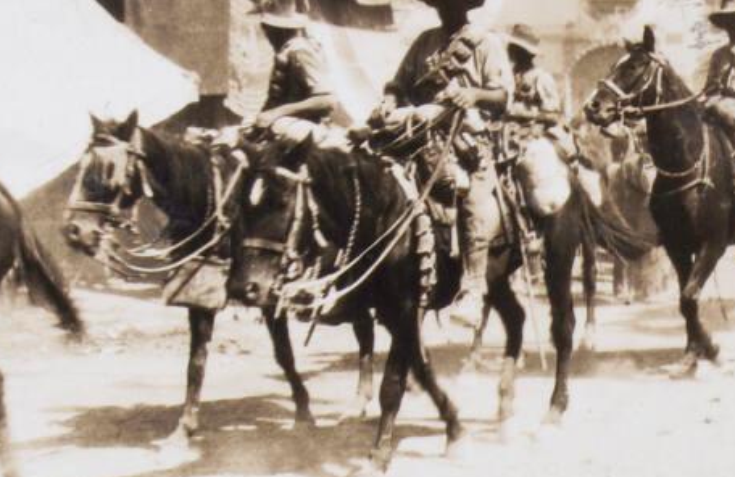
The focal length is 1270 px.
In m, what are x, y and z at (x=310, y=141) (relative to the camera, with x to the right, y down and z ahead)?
(-0.28, -0.49, 6.37)

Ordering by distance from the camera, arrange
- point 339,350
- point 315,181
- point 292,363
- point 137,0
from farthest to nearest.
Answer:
point 137,0 → point 339,350 → point 292,363 → point 315,181

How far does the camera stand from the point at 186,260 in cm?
720

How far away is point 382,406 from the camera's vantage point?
672 cm

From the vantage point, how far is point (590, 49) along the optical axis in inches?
973

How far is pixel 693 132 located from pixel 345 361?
3366mm

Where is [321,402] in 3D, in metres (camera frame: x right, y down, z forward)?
(-0.32, 1.15, 8.94)

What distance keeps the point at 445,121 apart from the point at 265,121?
3.40 feet

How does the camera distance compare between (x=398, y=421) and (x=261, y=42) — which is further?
(x=261, y=42)

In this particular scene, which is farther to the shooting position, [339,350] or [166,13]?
[166,13]

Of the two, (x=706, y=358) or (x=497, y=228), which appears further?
(x=706, y=358)

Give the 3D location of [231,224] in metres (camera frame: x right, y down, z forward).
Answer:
(-0.78, -0.08, 7.38)

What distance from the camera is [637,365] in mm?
9973

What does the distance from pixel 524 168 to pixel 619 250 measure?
246cm

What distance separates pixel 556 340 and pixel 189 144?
2.61m

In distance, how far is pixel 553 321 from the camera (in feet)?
26.6

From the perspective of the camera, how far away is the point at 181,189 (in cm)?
727

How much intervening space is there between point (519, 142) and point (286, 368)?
2049 millimetres

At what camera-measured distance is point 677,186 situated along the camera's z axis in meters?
9.30

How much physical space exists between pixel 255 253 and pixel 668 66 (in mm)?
4020

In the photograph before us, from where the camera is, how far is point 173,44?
44.9ft

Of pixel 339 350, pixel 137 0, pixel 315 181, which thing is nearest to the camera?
pixel 315 181

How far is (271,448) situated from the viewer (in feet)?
24.9
